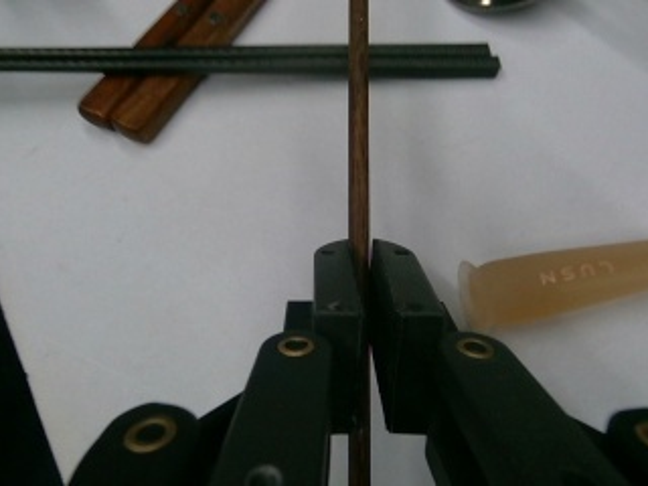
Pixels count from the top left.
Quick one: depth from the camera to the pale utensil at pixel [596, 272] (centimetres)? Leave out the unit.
11.5
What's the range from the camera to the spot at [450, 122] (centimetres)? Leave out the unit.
15.6
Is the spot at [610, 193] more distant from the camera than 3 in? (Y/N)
Y
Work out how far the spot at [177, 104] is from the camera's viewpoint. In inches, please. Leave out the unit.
6.7
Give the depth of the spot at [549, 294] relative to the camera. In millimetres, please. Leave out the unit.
114
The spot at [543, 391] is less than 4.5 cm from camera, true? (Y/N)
N
